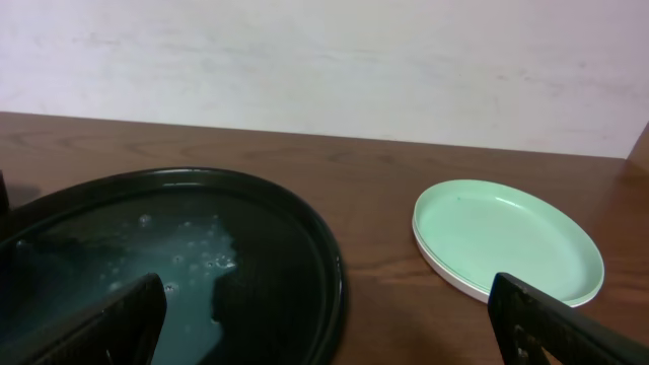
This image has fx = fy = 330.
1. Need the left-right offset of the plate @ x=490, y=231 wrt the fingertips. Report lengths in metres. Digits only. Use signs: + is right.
+0.197
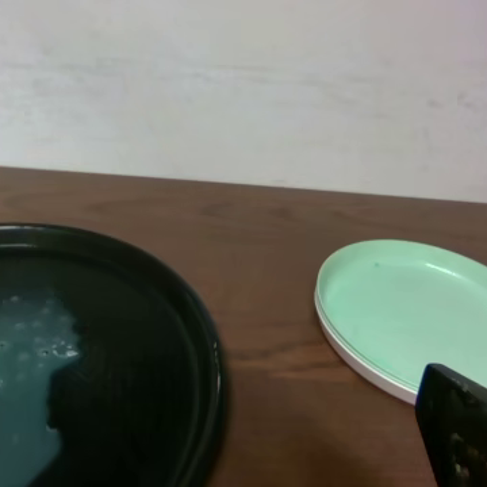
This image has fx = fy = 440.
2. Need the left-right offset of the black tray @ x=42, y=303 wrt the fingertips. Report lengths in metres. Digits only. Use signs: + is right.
-0.130
